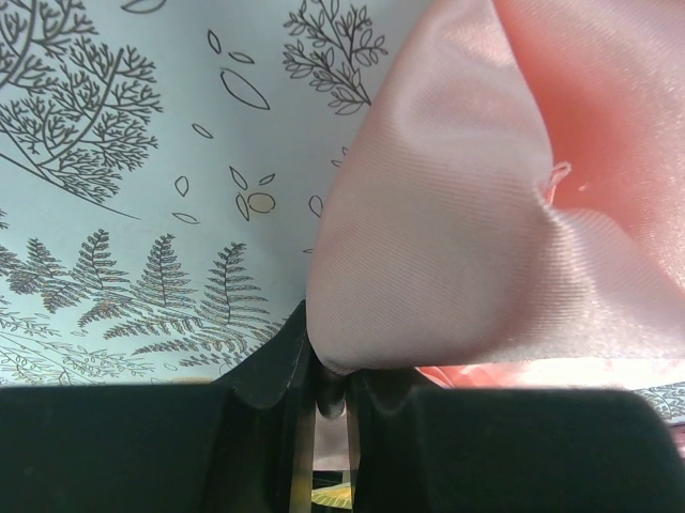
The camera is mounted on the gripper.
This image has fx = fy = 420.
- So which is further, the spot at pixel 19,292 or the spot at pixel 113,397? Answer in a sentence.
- I'd go with the spot at pixel 19,292.
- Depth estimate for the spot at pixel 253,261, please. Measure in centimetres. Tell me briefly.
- Roughly 12.9cm from the viewpoint.
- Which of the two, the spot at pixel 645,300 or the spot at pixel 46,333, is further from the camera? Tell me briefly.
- Looks like the spot at pixel 46,333.
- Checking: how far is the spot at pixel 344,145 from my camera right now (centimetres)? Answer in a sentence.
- It's about 9.3cm away.
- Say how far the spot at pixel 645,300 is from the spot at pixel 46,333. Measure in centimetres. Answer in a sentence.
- I'd say 20.2cm.
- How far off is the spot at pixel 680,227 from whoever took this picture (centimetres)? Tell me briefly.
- About 10.5cm from the camera.
